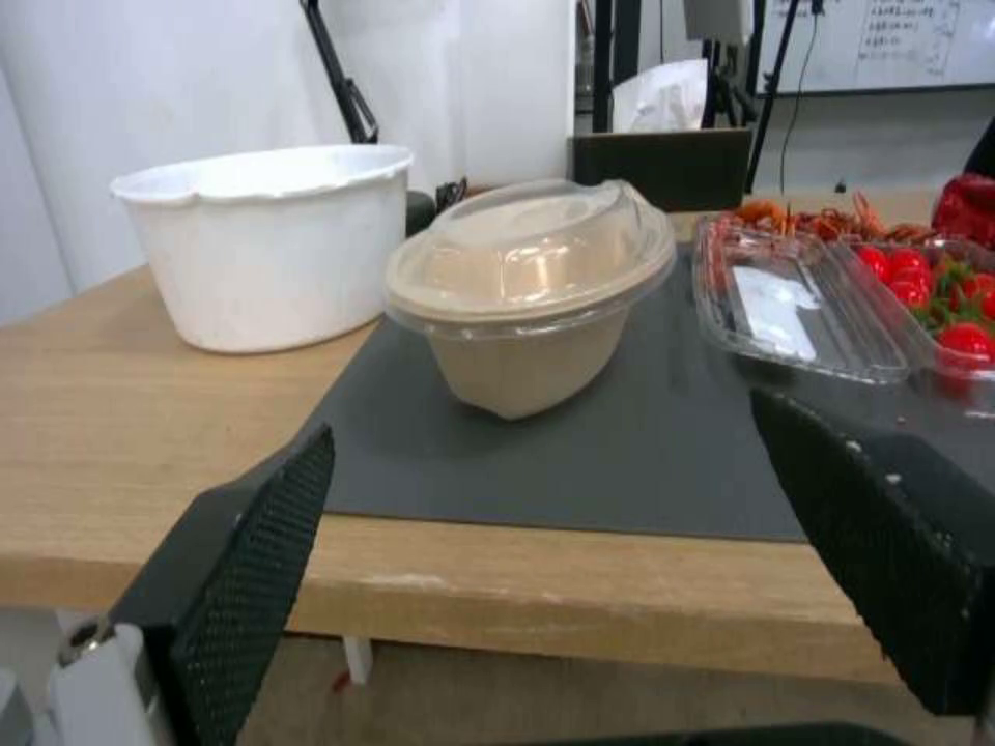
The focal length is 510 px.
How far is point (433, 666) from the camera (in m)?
1.078
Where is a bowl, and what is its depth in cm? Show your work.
Pixel: (267, 245)
Endpoints: (152, 267), (403, 230)
Size in pixels = sqrt((403 - 152)^2 + (267 - 230)^2) = 254 px
Actual size: about 18.1 cm
Depth = focal length * actual size / size in pixels = 510 * 18.1 / 254 = 36.3 cm
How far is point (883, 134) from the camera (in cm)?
251.9
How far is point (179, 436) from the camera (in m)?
0.296
